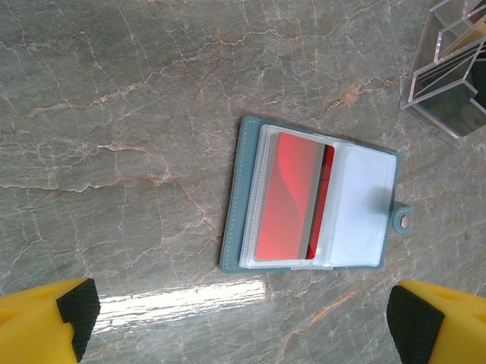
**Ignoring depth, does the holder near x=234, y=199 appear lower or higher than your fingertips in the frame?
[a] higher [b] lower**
[a]

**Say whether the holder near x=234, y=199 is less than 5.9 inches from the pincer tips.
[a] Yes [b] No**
[a]

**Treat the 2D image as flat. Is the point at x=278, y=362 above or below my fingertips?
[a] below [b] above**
[a]

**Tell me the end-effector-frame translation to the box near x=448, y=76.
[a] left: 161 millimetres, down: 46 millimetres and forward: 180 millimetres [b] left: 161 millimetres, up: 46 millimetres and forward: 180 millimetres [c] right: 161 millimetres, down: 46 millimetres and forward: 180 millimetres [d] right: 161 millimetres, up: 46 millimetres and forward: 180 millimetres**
[d]

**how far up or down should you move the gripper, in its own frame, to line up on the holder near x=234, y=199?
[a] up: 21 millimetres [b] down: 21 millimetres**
[b]

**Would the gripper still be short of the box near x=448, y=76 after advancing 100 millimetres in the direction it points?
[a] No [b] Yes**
[b]

